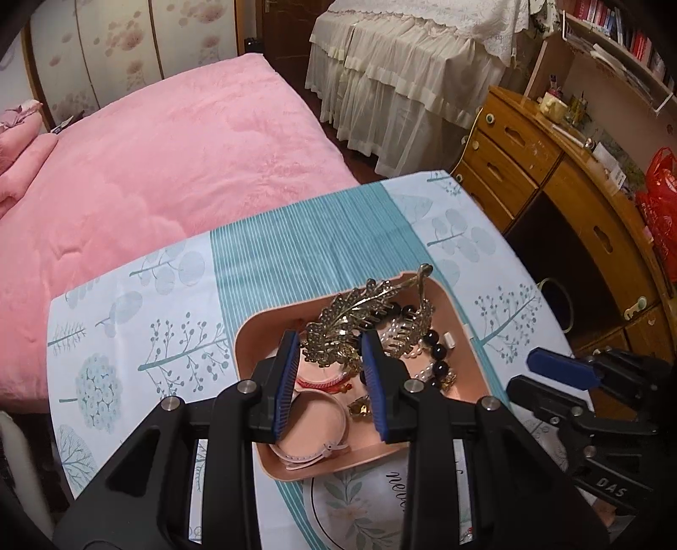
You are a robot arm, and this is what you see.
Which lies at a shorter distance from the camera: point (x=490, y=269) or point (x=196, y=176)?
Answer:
point (x=490, y=269)
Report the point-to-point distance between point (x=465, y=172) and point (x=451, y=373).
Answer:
922mm
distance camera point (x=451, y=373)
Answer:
199mm
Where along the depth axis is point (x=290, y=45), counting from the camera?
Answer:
2099mm
